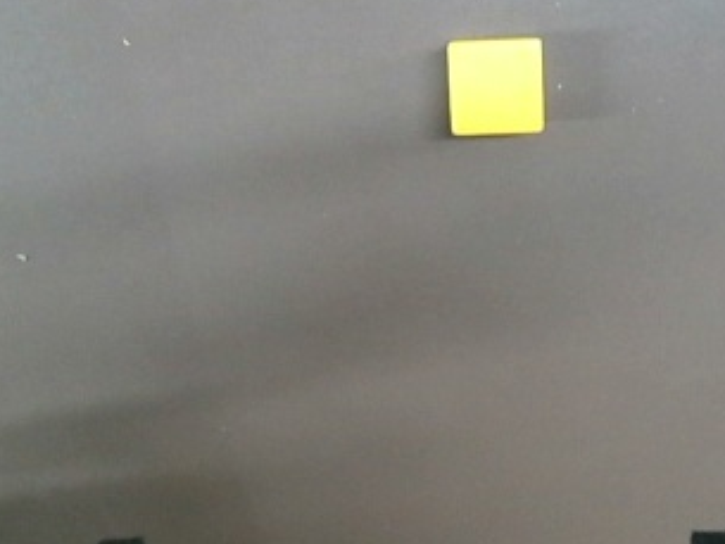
### Roughly how far is the spot at pixel [607, 184] from the spot at pixel [367, 312] in the actual scene (m)?
0.168 m

### What's the spatial distance between the spot at pixel [431, 245] and the spot at pixel [272, 188] (m)?
0.103 m

### For this photo, is the spot at pixel [67, 538] or the spot at pixel [607, 184] closer to the camera?
the spot at pixel [607, 184]

### Estimate, in the real 3D scene, the distance from the spot at pixel [67, 538] to the spot at pixel [381, 17]. Report lengths in m.
0.408 m

### The spot at pixel [431, 245]: more than 0.41 m from the lens or not? (yes/no)
yes

### depth of the spot at pixel [367, 312]
Report lengths in m.
0.580 m

### what is distance of the spot at pixel [272, 188] to the camera
Report lengths in m.
0.569 m

